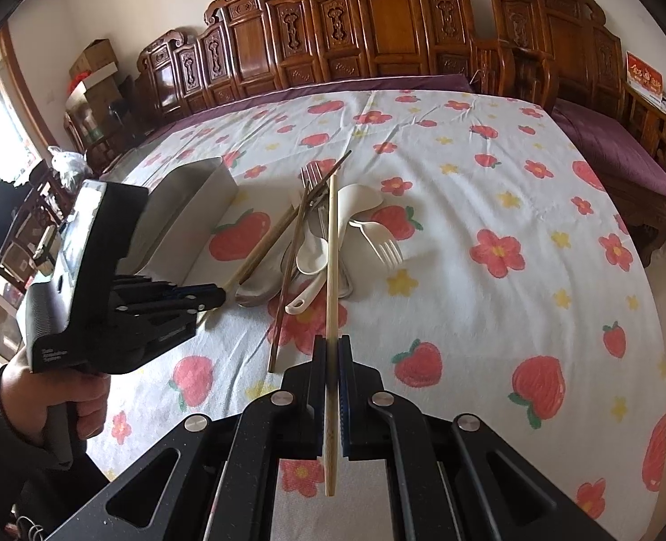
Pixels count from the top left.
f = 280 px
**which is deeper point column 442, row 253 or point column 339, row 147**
Point column 339, row 147

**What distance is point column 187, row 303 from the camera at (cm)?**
About 18.8 centimetres

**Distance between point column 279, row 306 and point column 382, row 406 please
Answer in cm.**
About 16.7 centimetres

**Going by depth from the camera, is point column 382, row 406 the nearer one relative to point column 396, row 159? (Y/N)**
Y

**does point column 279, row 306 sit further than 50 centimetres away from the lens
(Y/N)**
N

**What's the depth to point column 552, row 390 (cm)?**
About 13.8 centimetres

